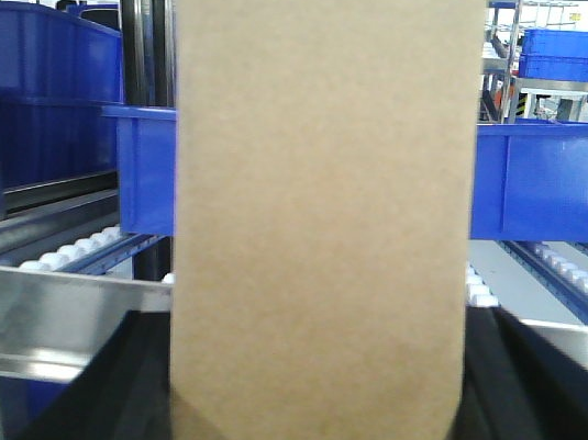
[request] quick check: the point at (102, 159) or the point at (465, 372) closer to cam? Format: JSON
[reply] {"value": "point at (465, 372)"}
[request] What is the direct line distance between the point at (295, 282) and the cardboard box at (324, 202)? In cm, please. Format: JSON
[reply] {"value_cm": 1.4}
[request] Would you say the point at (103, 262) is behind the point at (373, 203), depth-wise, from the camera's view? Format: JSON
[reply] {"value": true}
